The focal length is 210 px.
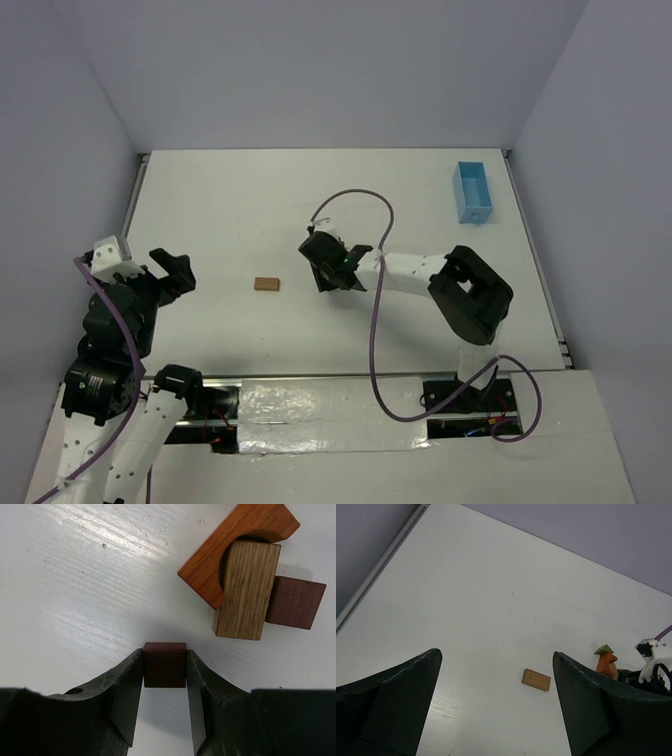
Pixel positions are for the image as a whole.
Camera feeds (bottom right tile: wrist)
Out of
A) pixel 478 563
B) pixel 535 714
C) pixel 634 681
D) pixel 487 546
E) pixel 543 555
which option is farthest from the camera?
pixel 543 555

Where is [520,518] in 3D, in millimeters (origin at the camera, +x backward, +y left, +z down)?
(-633, -49, -353)

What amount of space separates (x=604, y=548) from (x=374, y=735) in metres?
0.762

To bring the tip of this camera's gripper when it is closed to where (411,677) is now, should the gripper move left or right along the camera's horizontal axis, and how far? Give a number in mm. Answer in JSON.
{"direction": "left", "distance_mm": 41}

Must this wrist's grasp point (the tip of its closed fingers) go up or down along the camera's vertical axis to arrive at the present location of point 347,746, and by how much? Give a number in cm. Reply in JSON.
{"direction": "down", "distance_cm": 2.1}

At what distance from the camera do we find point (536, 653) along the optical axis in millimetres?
477

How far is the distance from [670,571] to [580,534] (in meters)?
0.342

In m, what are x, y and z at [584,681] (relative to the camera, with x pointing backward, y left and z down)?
(-0.091, -0.036, 0.022)

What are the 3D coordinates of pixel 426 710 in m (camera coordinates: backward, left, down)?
(-0.125, 0.048, 0.048)

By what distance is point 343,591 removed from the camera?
40.8 centimetres

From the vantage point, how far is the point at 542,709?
1.388 ft

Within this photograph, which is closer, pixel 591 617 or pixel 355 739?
pixel 355 739

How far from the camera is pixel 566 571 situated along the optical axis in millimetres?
636

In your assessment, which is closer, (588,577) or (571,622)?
(571,622)

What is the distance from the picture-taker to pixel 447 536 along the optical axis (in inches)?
21.67

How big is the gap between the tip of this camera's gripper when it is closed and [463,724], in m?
0.272

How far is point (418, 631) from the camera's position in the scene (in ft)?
1.360

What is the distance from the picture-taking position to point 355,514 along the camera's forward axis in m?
0.388

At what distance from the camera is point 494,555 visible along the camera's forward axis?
1.874 ft

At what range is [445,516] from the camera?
58.2 cm

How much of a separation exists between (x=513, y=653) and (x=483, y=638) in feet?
0.240

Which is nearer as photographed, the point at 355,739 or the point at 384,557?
the point at 355,739

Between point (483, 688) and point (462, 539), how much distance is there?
405 millimetres

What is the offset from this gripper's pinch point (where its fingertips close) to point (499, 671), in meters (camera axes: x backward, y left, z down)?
(-0.281, 0.004, 0.065)

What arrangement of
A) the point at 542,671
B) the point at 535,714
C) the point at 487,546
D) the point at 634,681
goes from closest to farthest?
the point at 634,681 < the point at 535,714 < the point at 542,671 < the point at 487,546

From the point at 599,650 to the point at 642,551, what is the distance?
0.383 m

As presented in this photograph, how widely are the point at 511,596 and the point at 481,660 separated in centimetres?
19.0
